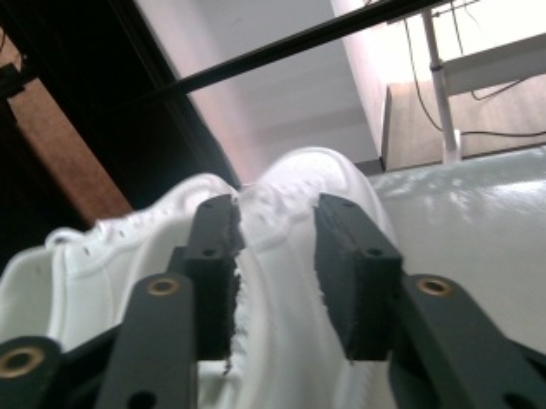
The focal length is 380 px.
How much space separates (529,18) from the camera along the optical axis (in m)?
1.531

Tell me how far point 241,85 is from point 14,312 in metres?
1.570

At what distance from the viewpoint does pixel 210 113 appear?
1.775 m

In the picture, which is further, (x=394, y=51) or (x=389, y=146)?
(x=394, y=51)

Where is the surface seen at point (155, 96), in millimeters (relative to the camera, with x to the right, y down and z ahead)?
(-383, -351, 1193)

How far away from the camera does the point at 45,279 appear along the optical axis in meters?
0.211

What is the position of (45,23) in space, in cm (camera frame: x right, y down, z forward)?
(-75.0, -60.0, 117.9)

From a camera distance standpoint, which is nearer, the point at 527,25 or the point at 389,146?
the point at 527,25

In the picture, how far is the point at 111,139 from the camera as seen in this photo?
1421 millimetres

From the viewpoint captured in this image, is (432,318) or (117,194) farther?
(117,194)

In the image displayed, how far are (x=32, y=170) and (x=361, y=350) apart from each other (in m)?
1.434

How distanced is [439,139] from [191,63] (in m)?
1.152

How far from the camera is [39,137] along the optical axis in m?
1.264

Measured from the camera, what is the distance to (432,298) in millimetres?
70

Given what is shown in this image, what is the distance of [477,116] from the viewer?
5.857 feet

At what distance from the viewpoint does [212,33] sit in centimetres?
147.6

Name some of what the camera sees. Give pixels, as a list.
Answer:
- white sneaker (285, 182)

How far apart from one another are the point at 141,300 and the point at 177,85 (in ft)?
3.802
